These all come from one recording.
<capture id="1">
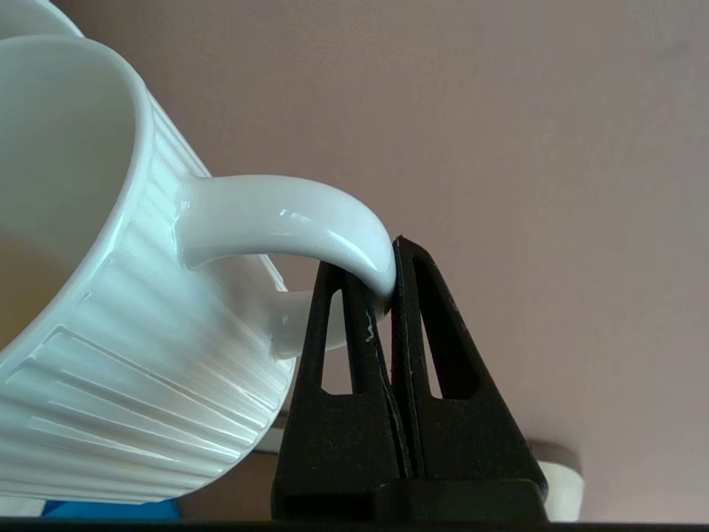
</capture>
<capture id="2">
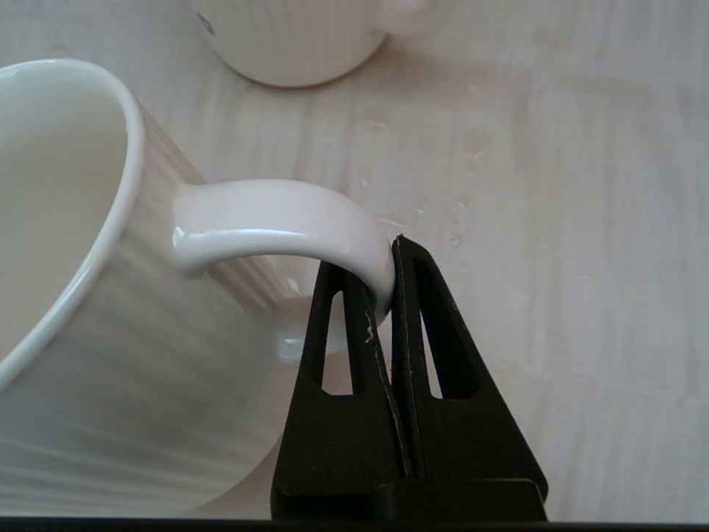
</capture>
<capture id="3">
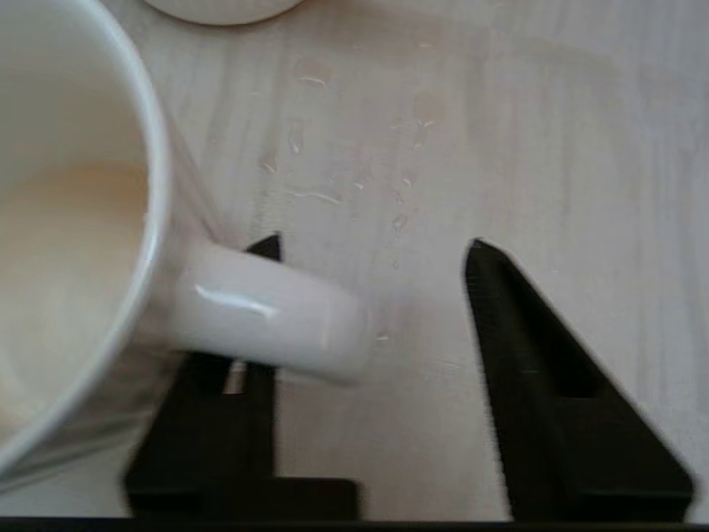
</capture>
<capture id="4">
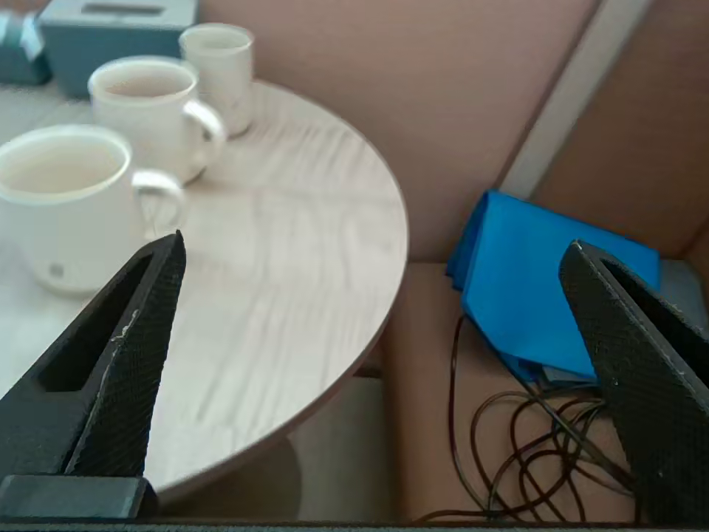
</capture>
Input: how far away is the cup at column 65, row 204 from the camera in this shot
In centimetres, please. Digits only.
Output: 29.7
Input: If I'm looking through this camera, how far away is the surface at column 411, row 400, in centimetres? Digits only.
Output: 70.1
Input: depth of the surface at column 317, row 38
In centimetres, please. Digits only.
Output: 65.7
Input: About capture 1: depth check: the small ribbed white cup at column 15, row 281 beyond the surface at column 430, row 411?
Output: yes
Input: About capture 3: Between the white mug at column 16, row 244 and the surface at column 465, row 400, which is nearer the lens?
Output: white mug at column 16, row 244
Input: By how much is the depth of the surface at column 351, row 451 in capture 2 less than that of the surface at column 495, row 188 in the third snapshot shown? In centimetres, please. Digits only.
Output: 9.6
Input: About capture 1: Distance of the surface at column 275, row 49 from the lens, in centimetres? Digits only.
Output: 30.1
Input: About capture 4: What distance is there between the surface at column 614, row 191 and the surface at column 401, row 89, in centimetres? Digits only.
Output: 35.2
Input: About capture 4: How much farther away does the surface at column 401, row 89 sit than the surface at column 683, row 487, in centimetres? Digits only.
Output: 62.5
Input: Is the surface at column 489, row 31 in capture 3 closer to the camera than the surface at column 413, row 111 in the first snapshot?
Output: yes
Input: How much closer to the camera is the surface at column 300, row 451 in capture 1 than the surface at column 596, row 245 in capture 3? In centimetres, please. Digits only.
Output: 9.6
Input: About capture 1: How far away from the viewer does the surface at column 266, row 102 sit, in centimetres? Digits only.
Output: 32.8
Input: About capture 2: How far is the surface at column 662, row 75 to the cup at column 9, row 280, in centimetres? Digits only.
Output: 25.7
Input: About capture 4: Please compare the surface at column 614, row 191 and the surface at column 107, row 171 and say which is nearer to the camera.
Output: surface at column 107, row 171
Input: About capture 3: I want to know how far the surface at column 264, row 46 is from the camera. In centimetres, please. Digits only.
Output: 17.5
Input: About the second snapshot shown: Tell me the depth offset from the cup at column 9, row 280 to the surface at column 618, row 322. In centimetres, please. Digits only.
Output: 5.2
